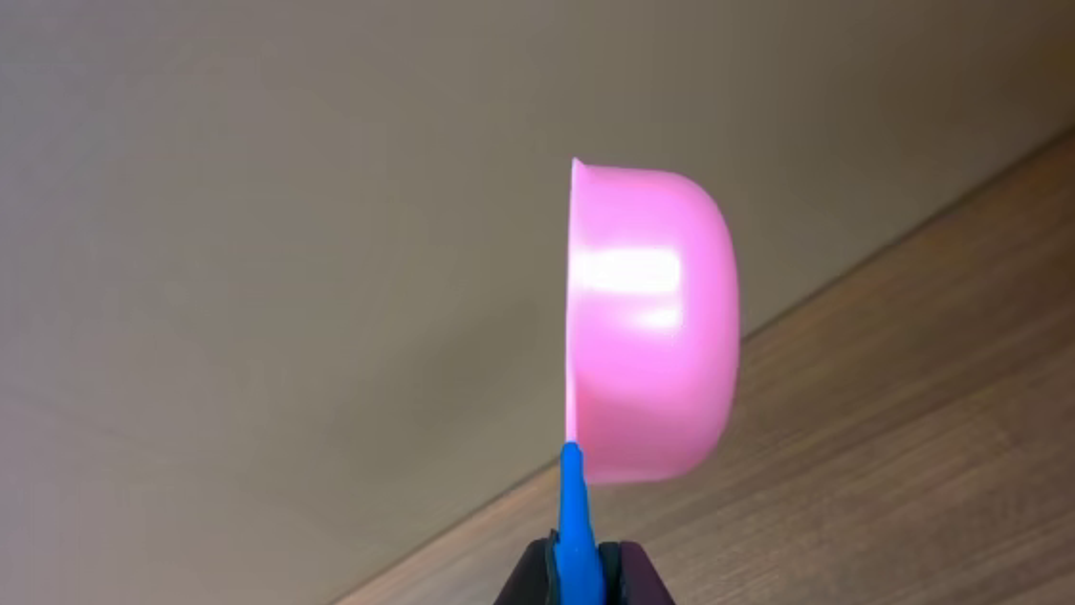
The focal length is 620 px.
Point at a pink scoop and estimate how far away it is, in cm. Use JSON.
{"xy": [653, 307], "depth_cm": 11.0}
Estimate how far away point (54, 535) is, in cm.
41.8
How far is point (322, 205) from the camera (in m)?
0.32
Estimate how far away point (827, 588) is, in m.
0.40
